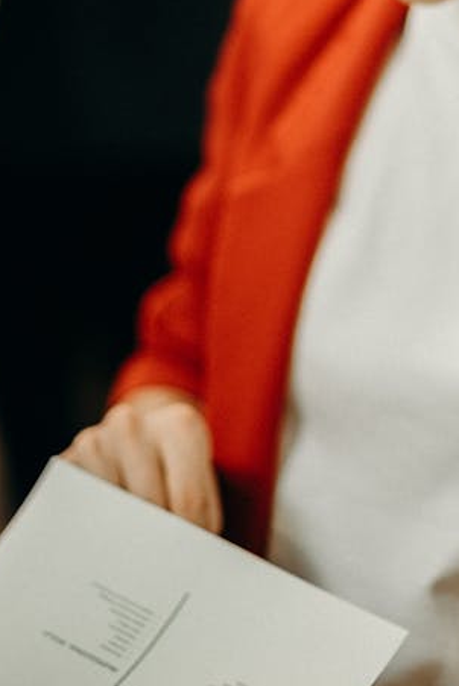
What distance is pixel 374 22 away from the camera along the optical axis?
119 centimetres

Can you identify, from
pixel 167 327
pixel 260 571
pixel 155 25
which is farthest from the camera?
pixel 155 25

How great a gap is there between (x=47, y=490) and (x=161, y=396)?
0.16 metres

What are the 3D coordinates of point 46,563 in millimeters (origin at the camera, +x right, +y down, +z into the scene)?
(-116, 139, 1096)

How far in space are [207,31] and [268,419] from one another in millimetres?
1401

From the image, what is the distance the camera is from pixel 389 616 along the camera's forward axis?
3.64 ft

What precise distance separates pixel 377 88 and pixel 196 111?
1325mm

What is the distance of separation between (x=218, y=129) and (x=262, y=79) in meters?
0.09

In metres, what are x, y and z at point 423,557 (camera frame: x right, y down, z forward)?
(0.12, 0.14, 1.09)

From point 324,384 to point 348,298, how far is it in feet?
0.20

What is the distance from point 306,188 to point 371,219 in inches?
2.0

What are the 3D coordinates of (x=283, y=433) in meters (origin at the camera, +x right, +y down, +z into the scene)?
(0.04, 0.06, 1.18)

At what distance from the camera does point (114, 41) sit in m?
2.43

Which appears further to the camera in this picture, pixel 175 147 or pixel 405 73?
pixel 175 147

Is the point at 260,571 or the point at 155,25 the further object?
the point at 155,25

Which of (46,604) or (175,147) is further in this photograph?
(175,147)

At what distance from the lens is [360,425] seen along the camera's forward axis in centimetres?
112

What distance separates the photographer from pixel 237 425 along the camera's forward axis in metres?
1.17

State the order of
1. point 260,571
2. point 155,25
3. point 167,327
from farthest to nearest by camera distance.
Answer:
point 155,25
point 167,327
point 260,571

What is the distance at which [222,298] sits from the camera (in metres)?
1.19

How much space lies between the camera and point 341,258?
3.79 feet

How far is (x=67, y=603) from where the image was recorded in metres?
1.07

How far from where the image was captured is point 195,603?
1.05 m
